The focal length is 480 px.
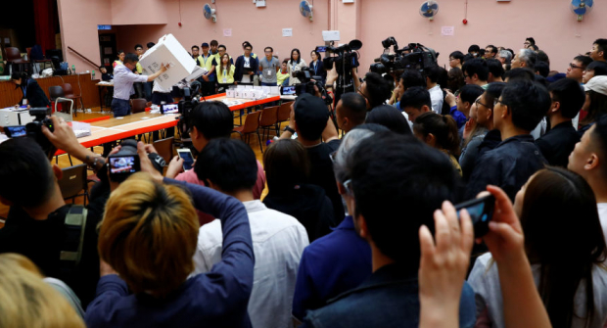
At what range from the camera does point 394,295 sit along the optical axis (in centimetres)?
90

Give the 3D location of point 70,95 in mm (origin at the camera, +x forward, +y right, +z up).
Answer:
(10370, -5051, 1488)

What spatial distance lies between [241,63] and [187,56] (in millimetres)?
4255

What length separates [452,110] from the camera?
14.2ft

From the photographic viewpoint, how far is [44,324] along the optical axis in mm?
726

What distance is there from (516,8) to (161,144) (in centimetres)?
821

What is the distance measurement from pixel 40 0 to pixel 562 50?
42.2 ft

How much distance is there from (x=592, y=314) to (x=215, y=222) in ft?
3.72

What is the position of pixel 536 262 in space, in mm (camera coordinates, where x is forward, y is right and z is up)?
(1238, 605, -256)

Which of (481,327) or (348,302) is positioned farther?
(481,327)

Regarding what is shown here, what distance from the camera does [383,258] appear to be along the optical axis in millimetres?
948

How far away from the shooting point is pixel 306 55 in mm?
12140

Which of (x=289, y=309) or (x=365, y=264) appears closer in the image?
(x=365, y=264)

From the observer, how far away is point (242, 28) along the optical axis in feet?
41.8

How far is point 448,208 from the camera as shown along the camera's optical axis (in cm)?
77

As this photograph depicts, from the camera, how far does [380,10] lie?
1114cm

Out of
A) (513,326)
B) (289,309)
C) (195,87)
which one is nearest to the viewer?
(513,326)

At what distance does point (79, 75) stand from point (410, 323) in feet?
39.6

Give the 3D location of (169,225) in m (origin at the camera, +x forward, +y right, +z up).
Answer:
(1.10, -0.31, -0.14)

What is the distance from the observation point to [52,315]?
741mm

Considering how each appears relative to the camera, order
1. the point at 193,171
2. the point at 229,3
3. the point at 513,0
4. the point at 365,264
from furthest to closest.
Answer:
1. the point at 229,3
2. the point at 513,0
3. the point at 193,171
4. the point at 365,264

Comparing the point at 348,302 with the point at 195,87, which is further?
the point at 195,87

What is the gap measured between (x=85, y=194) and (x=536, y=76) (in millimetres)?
4433
